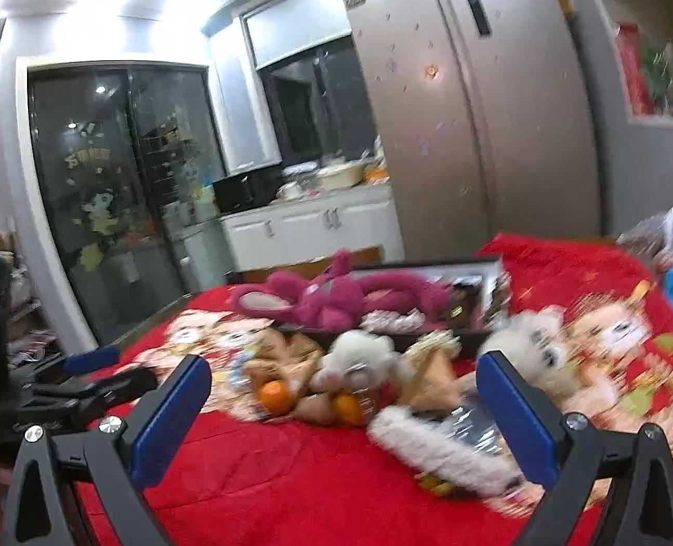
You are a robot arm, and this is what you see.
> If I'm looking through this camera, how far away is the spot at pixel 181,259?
2.07m
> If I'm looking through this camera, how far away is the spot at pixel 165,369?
0.46m
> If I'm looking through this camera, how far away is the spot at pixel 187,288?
2.08m
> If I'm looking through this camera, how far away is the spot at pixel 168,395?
0.08m
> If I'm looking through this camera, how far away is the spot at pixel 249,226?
2.18m
